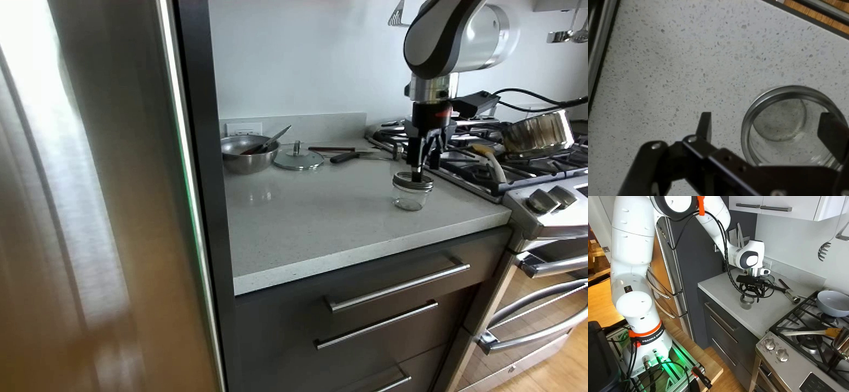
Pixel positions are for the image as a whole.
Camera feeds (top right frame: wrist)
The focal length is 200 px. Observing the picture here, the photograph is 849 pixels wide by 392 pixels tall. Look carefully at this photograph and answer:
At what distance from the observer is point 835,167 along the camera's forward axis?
9.04 inches

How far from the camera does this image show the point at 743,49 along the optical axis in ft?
0.711

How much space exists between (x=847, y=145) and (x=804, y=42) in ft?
0.416

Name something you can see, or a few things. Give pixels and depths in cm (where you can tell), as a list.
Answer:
- silver ring (793, 91)
- countertop (673, 68): 22.8 cm

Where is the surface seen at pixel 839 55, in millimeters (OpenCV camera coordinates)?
(130, -45, 210)

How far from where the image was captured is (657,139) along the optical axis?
9.77 inches

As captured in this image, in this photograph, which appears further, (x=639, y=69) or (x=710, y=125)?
(x=639, y=69)

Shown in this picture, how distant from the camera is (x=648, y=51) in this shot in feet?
0.743

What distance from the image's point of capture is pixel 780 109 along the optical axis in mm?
225

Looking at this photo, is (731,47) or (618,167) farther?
(618,167)

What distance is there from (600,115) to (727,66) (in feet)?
0.539

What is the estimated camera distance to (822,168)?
9.2 centimetres

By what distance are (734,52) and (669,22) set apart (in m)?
0.077

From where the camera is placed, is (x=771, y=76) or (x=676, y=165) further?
(x=771, y=76)

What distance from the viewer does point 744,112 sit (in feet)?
0.760

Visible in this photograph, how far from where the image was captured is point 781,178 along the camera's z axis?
0.084 meters

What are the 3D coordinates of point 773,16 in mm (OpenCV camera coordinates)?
(58, -85, 207)

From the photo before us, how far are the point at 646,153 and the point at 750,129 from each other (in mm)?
151
